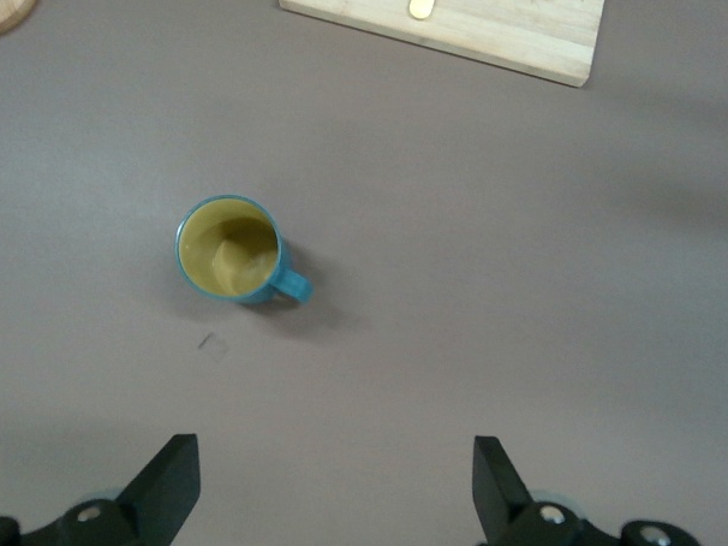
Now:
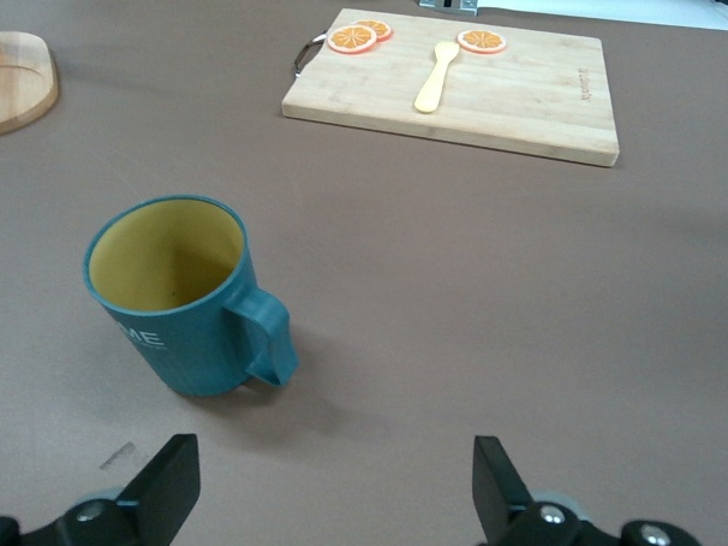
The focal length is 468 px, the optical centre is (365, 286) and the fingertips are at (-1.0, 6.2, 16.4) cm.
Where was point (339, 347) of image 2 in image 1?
[340, 266]
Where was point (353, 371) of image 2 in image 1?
[350, 284]
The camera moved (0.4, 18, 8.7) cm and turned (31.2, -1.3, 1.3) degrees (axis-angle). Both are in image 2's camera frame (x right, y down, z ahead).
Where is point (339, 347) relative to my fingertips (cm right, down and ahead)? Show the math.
In image 1: (340, 266)
Lens distortion: small
Without the rotation = (340, 266) rotated by (-31.2, 1.3, -1.3) degrees = (351, 543)
Shift in y = 543 - 347 = 196 px
Pixels from centre = 543 - 286 = 257 px
Depth = (focal length × move down - pixels from centre × move ahead) / shift = (468 × 18 - 257 × 8.7) / 196 = (8424 - 2235.9) / 196 = 6188.1 / 196 = 31.6 cm
Right of the camera = (x - centre x) × depth / focal length = (339 - 365) × 31.6 / 468 = -1.8 cm
Down from the camera = (y - centre y) × depth / focal length = (347 - 286) × 31.6 / 468 = 4.1 cm
Offset = (right, down, depth) - fingertips = (-1.8, 4.1, 31.6) - (-1.0, 6.2, 16.4) = (-0.8, -2.1, 15.2) cm
Between the fingers? no
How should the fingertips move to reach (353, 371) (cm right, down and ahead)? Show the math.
In image 1: (350, 284)
Lens distortion: small
Without the rotation = (350, 284) rotated by (-31.2, 1.3, -1.3) degrees = (363, 567)
Shift in y = 567 - 371 = 196 px
Pixels from centre = 567 - 286 = 281 px
Depth = (focal length × move down - pixels from centre × move ahead) / shift = (468 × 18 - 281 × 8.7) / 196 = (8424 - 2444.7) / 196 = 5979.3 / 196 = 30.5 cm
Right of the camera = (x - centre x) × depth / focal length = (353 - 365) × 30.5 / 468 = -0.8 cm
Down from the camera = (y - centre y) × depth / focal length = (371 - 286) × 30.5 / 468 = 5.5 cm
Offset = (right, down, depth) - fingertips = (-0.8, 5.5, 30.5) - (-1.0, 6.2, 16.4) = (0.2, -0.7, 14.1) cm
Between the fingers? no
